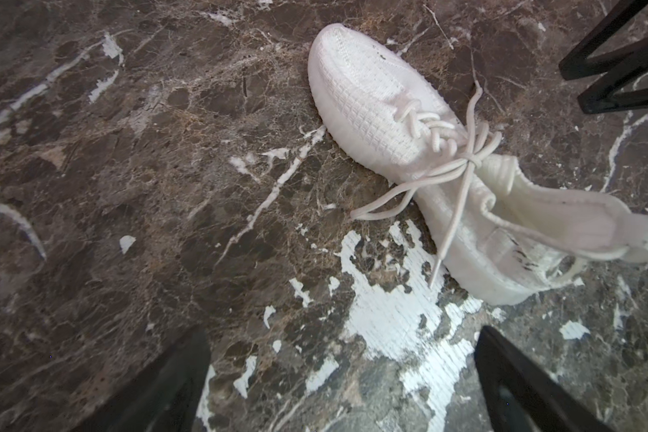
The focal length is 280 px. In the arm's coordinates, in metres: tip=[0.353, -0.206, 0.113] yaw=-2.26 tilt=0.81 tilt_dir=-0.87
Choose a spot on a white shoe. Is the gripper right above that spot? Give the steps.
White shoe: pixel (412, 130)
Going straight down, the gripper lands at: (307, 312)
Offset right in the image ≈ 0.065 m
Offset up in the image ≈ 0.110 m
Image right, in the arm's axes = (cos(yaw), sin(yaw)) = (cos(-2.26), sin(-2.26)) = (-0.636, -0.772)
Image up, in the arm's axes = (-sin(yaw), cos(yaw)) = (0.772, -0.636)
Move = offset right × image right + offset up × image up = 0.065 × (-0.636, -0.772) + 0.110 × (0.772, -0.636) = (0.044, -0.120) m
New position = tip + move = (0.353, -0.206) + (0.044, -0.120) = (0.397, -0.326) m
Length of the move = √(0.044² + (-0.120)²) = 0.128 m
Lined up (within 0.02 m)? 0.128 ≥ 0.02, so no
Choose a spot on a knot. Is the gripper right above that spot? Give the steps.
Knot: pixel (471, 157)
Going straight down, the gripper lands at: (307, 312)
Offset right in the image ≈ 0.094 m
Offset up in the image ≈ 0.086 m
Image right, in the arm's axes = (cos(yaw), sin(yaw)) = (cos(-2.26), sin(-2.26)) = (-0.636, -0.772)
Image up, in the arm's axes = (-sin(yaw), cos(yaw)) = (0.772, -0.636)
Move = offset right × image right + offset up × image up = 0.094 × (-0.636, -0.772) + 0.086 × (0.772, -0.636) = (0.007, -0.127) m
New position = tip + move = (0.353, -0.206) + (0.007, -0.127) = (0.360, -0.333) m
Length of the move = √(0.007² + (-0.127)²) = 0.127 m
Lined up (within 0.02 m)? 0.127 ≥ 0.02, so no
